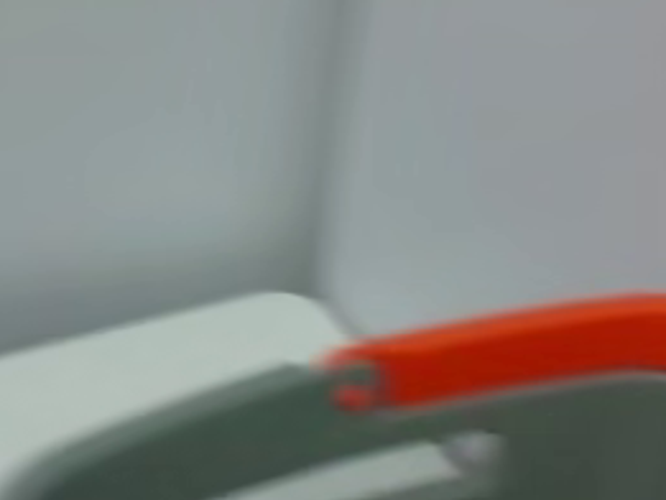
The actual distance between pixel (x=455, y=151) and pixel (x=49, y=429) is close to 8.6 inches.
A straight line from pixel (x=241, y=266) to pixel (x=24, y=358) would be 5.7 inches long.
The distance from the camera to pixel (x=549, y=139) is 25.1 inches.
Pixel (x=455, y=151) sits 27.4 inches from the camera.
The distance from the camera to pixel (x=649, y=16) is 22.6 inches.
